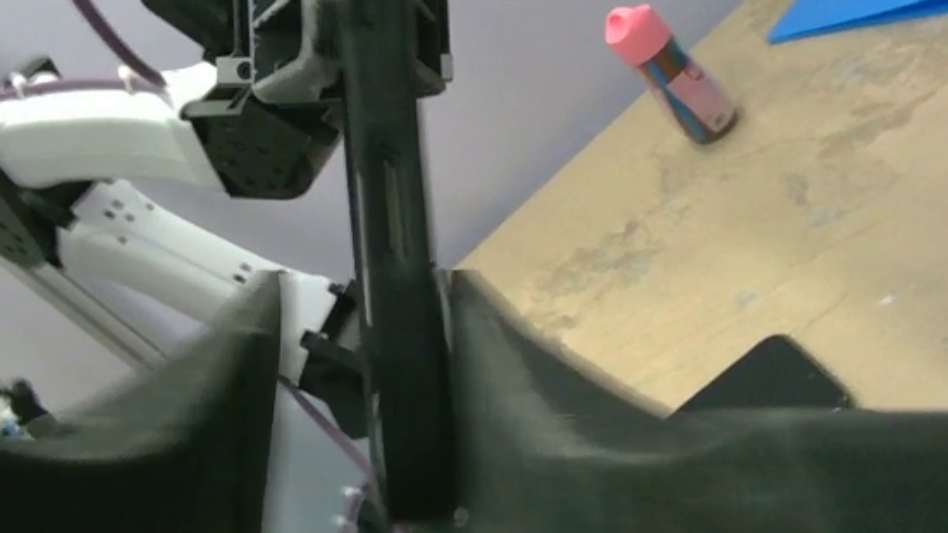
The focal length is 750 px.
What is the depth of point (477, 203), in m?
0.81
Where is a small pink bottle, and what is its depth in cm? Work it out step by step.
Position in the image: (687, 91)
Edges: (616, 9), (724, 134)
Size in the image = √((724 − 616)² + (134 − 9)²) = 165 px
Actual size ≈ 13.4 cm
Depth = focal length × actual size ÷ size in the image = 750 × 13.4 ÷ 165 = 60.9 cm
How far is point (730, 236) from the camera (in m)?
0.52
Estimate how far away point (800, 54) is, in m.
0.61
